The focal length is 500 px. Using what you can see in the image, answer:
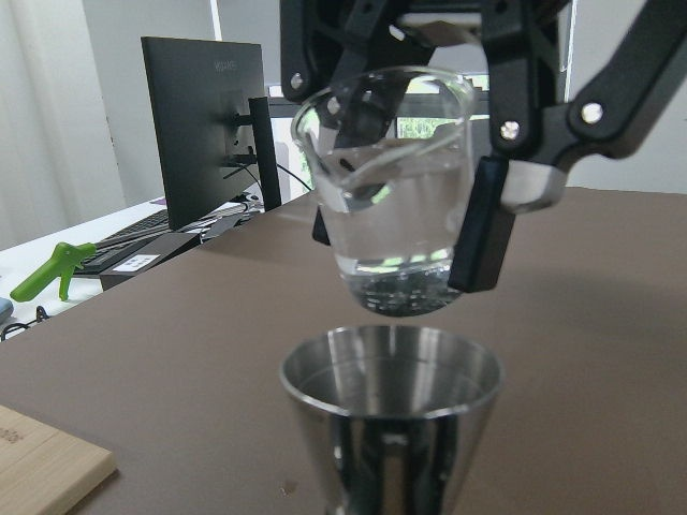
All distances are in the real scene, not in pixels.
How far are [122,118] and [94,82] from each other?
0.182 m

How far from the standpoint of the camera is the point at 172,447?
1.365 ft

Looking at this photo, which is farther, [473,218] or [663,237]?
[663,237]

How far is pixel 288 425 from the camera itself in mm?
433

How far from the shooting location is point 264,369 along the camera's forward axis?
0.517 m

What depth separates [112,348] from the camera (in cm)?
57.5

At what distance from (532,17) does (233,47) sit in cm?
108.1

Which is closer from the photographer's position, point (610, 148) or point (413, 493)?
point (610, 148)

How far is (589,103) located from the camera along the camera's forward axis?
120 millimetres

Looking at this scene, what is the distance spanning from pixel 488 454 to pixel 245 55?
103.8 cm

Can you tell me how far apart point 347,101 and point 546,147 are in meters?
0.058

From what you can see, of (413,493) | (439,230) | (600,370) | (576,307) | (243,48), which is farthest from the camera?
(243,48)

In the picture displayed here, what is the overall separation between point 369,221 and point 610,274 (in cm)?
64.2

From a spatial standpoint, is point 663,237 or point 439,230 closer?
point 439,230

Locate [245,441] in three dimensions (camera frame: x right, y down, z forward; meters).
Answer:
(-0.083, 0.152, 0.418)

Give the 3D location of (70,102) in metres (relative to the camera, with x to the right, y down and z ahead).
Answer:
(-1.207, -0.697, 2.195)

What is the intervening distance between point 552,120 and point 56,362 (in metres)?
0.586

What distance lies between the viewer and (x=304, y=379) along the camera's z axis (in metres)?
0.263

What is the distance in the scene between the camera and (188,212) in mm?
917

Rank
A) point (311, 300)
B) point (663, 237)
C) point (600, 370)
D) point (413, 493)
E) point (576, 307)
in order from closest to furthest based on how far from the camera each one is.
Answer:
point (413, 493) → point (600, 370) → point (576, 307) → point (311, 300) → point (663, 237)

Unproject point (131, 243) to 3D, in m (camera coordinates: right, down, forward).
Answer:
(-0.482, -0.039, 1.133)

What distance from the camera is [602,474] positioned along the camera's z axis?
1.192 feet

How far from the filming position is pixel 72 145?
7.493ft
